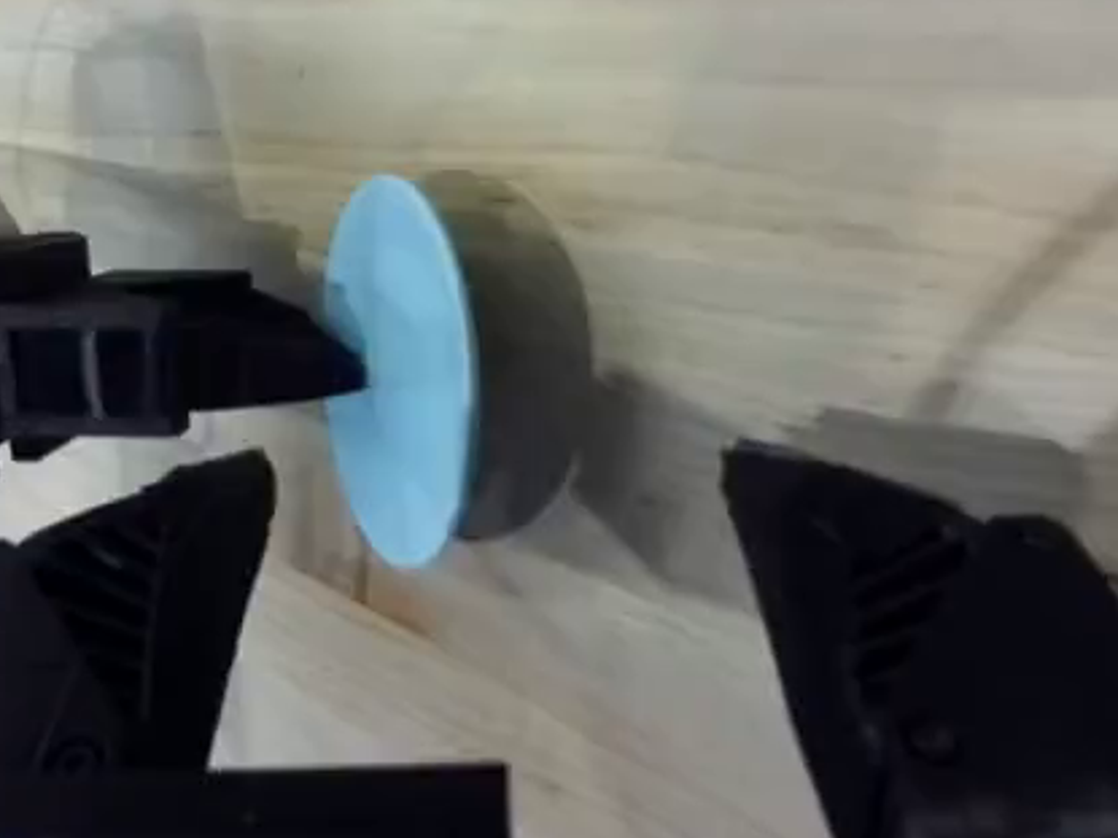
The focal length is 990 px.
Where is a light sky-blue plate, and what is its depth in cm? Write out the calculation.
Position in the image: (400, 313)
Opposite edges: (396, 178), (406, 566)
Size in pixels = √((406 - 396)² + (566 - 178)²) = 388 px
Actual size ≈ 11.0 cm
Depth = focal length · actual size / size in pixels = 990 · 11.0 / 388 = 28.1 cm
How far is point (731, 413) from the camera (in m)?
0.244
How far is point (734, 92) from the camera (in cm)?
23.7
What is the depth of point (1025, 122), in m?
0.197
